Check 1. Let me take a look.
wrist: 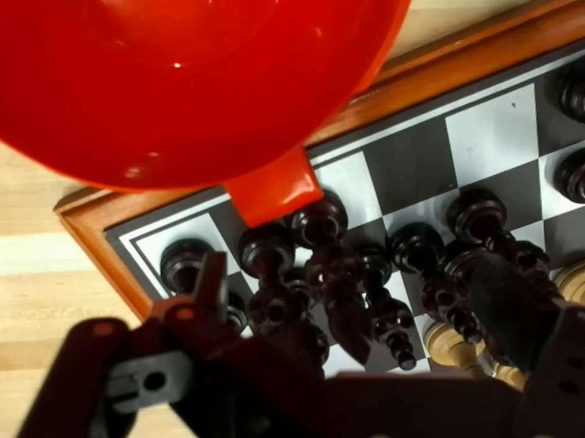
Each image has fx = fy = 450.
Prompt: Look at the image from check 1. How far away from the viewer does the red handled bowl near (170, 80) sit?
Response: The depth is 7.3 inches.

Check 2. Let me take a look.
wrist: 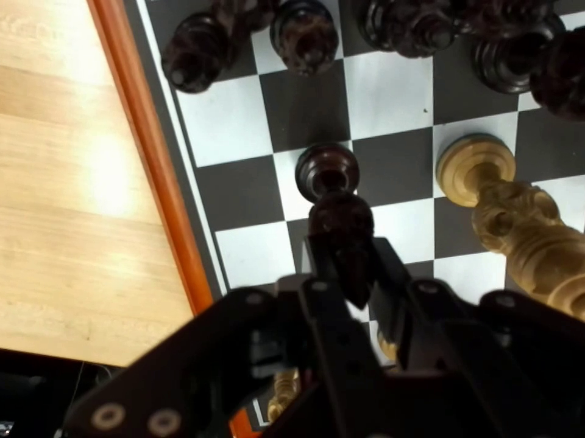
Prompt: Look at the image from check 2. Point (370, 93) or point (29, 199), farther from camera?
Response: The more distant is point (29, 199).

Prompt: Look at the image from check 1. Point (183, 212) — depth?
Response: 8.4 inches from the camera.

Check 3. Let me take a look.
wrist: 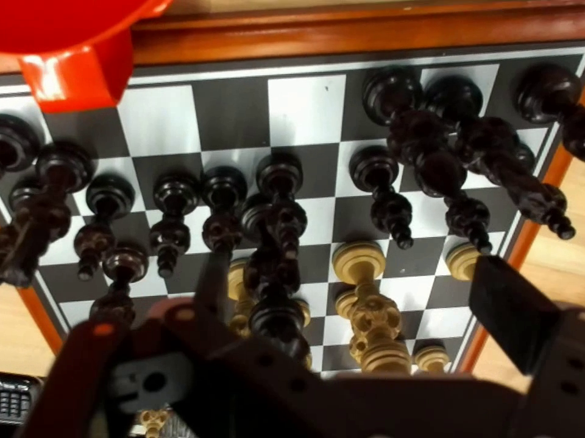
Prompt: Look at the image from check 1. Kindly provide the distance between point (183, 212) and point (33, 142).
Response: Roughly 3.5 inches.

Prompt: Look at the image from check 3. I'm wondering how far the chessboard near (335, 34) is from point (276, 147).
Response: About 2.6 inches, straight-line.

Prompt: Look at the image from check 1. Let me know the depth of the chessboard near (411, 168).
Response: Close to 8.5 inches.

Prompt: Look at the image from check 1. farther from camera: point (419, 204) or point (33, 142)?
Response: Point (419, 204) is the more distant one.

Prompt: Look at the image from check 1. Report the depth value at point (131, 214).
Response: That's 8.4 inches.

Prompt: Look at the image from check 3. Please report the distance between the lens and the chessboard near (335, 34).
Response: It's roughly 8.6 inches from the lens.

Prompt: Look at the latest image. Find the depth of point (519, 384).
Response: I'd estimate 19.4 inches.

